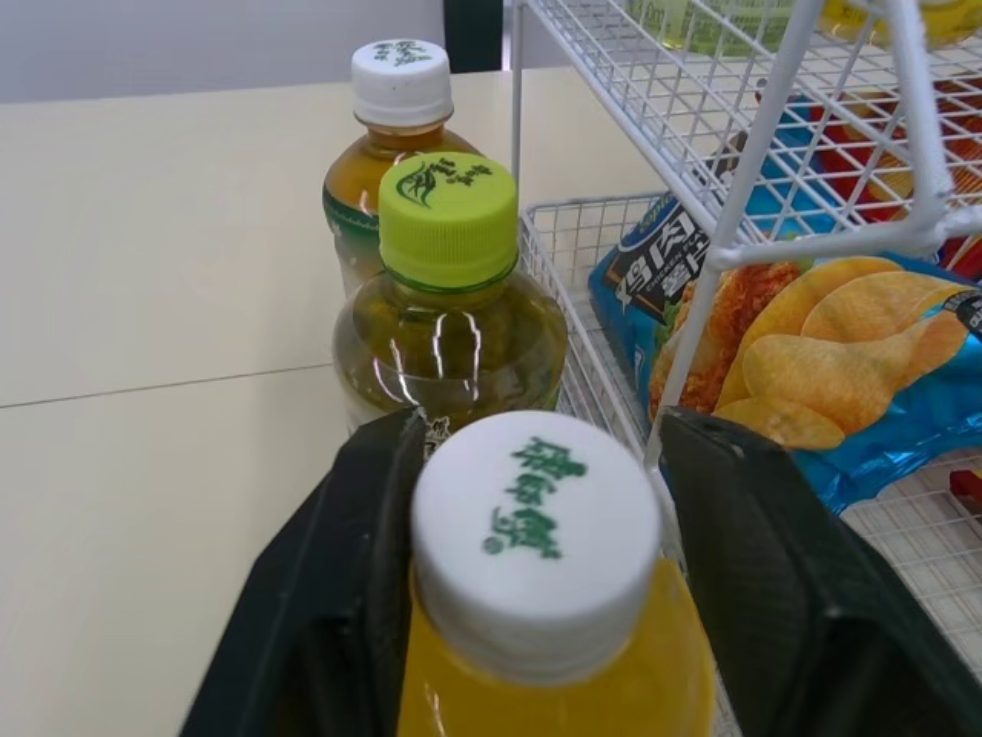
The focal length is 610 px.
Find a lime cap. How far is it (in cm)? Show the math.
Position in the image: (448, 206)
Edge pixels: (379, 221), (516, 221)
Size in pixels = 516 - 379 = 137 px
True size ≈ 2.9 cm
Distance = focal length · true size / size in pixels = 610 · 2.9 / 137 = 12.9 cm
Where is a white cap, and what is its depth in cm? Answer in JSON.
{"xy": [537, 515], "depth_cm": 7.1}
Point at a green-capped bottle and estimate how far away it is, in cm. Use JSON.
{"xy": [451, 333], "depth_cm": 13.7}
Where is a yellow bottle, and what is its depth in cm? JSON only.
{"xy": [554, 630], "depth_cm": 6.6}
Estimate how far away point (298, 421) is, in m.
0.281
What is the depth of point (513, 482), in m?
0.074
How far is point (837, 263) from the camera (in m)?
0.181
